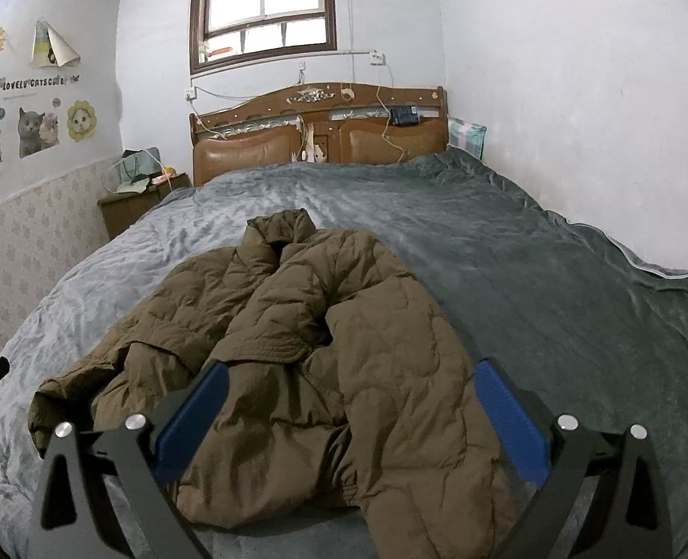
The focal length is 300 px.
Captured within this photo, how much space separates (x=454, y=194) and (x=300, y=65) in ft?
4.826

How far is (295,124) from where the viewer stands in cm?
182.6

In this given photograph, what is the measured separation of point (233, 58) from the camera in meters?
1.618

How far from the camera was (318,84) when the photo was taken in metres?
1.740

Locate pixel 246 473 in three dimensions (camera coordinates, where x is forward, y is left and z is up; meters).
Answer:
(0.222, 0.091, -0.180)

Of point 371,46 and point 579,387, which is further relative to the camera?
point 371,46

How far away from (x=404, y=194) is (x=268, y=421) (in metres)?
1.148

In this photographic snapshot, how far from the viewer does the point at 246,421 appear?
0.261 m

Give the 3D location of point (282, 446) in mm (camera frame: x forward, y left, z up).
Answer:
(247, 59, -159)

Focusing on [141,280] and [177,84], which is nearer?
[141,280]

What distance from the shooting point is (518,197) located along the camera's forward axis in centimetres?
107.3

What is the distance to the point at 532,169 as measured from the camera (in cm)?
104.1

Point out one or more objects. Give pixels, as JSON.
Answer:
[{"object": "white wall", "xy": [592, 123]}]

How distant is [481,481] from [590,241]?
33.79 inches

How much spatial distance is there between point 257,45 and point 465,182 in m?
1.826

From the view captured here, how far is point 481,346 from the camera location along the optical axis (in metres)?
0.432

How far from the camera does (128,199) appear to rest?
163.7 centimetres

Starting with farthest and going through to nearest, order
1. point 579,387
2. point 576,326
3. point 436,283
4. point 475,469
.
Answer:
point 436,283, point 576,326, point 579,387, point 475,469
